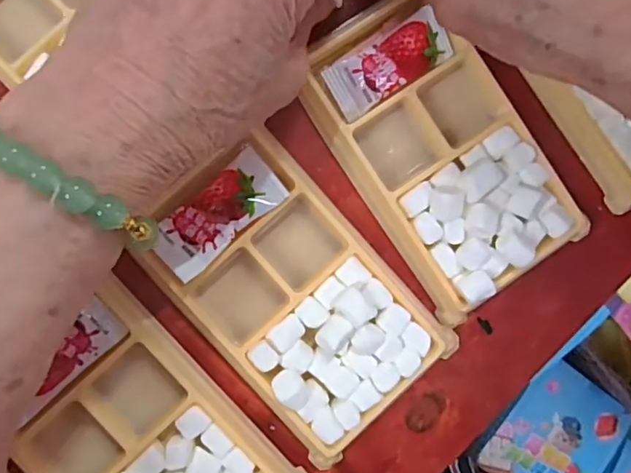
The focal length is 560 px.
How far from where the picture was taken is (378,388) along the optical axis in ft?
0.781

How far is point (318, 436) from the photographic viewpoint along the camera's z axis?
0.235 m

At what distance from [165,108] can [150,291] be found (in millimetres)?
101

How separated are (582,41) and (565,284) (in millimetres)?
127

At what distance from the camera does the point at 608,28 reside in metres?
0.166

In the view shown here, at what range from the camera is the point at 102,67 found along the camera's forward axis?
15.8 cm

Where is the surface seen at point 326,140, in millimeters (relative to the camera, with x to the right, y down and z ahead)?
(4, -42, 241)

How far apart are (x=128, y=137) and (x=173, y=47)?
0.029m

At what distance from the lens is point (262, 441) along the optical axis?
24.0 cm

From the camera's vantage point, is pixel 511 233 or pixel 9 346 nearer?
pixel 9 346

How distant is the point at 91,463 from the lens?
0.772ft

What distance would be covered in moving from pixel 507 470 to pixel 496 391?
1.709 feet

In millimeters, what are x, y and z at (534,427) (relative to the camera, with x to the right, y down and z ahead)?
(267, 231, 704)

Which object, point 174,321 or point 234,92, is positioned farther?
point 174,321

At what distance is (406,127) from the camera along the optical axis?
9.70 inches

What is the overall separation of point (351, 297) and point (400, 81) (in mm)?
94

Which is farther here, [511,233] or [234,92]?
[511,233]

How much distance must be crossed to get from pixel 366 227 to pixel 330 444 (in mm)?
91

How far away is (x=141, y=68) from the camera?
0.518 feet

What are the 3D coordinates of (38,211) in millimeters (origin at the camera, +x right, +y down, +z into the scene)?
(-74, -7, 148)

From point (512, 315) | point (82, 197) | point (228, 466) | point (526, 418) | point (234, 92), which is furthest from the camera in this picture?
point (526, 418)

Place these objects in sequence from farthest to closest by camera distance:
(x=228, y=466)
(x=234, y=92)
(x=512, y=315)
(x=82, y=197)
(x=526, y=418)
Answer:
1. (x=526, y=418)
2. (x=512, y=315)
3. (x=228, y=466)
4. (x=234, y=92)
5. (x=82, y=197)

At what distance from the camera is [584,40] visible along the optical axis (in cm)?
16.9
